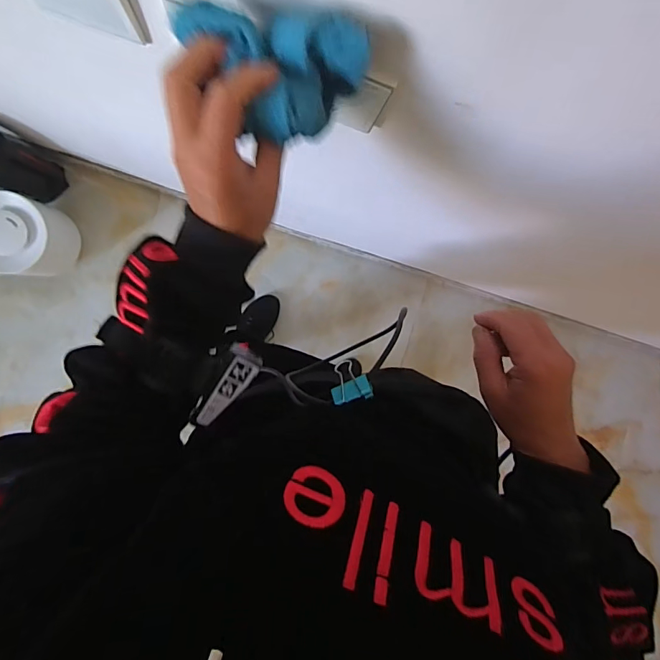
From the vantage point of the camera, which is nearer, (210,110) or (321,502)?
(321,502)

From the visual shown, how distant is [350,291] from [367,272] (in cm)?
7.8

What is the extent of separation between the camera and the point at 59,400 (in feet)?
0.961

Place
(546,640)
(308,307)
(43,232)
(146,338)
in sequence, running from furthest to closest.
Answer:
(308,307) > (43,232) > (146,338) > (546,640)

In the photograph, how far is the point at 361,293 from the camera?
1.315m

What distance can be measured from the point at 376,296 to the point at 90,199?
86.7 cm

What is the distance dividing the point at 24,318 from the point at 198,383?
1.219 metres

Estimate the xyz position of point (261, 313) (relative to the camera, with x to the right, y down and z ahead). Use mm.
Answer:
(-199, -49, 1269)

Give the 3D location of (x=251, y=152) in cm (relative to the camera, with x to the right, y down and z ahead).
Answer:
(-5.3, -11.9, 29.3)

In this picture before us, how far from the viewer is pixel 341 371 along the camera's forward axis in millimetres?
370

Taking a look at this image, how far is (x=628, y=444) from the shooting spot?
1521mm

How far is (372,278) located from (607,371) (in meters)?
0.884

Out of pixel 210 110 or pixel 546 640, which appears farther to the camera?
pixel 210 110

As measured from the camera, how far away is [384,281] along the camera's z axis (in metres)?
1.299

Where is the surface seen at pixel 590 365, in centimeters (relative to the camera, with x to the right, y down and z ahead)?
(87.7, 12.0, 147.2)

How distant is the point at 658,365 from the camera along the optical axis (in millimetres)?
1521

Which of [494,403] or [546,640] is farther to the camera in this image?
[494,403]

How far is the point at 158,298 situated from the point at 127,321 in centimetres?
3.4

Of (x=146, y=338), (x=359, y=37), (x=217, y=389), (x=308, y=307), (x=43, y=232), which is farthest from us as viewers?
(x=308, y=307)

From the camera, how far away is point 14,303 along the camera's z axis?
1.253 meters

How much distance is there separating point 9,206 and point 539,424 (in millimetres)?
1138

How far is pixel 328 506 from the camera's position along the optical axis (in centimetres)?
22.2

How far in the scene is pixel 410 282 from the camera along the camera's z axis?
1.310 metres
